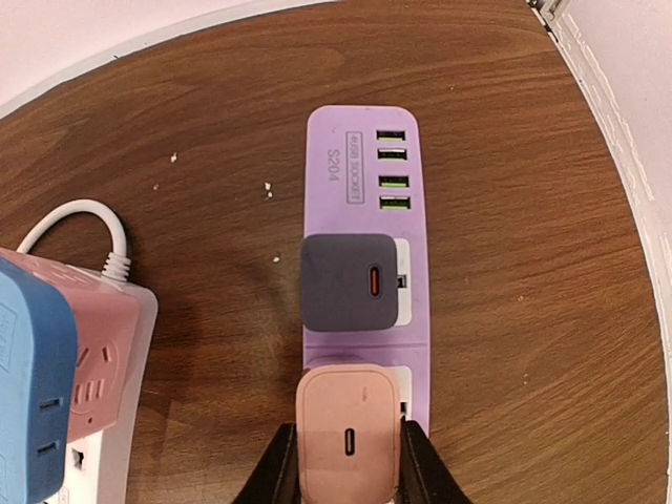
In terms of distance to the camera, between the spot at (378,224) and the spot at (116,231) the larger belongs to the spot at (116,231).
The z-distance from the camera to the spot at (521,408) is 155 millimetres.
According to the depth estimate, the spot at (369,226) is 137 millimetres from the camera.
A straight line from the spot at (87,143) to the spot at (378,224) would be 189 millimetres long.
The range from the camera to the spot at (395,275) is 101 millimetres.
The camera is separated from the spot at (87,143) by 179 millimetres.
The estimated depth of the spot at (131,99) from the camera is 185 millimetres.
